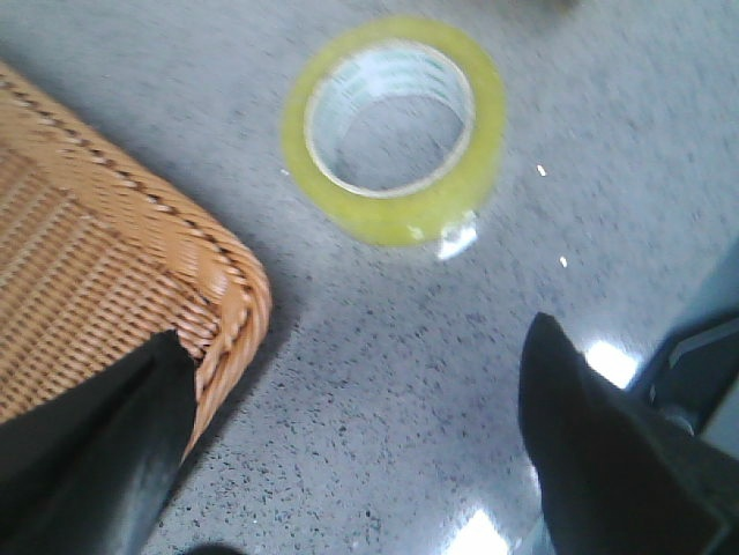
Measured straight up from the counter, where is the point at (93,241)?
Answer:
About 1.5 cm
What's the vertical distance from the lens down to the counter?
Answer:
About 29.4 cm
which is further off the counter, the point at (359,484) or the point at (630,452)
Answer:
The point at (630,452)
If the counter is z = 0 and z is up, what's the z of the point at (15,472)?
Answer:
About 23.6 cm
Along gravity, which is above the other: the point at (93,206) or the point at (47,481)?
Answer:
The point at (47,481)
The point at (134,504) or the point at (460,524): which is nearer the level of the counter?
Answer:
The point at (460,524)
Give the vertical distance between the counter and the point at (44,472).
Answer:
About 23.2 cm
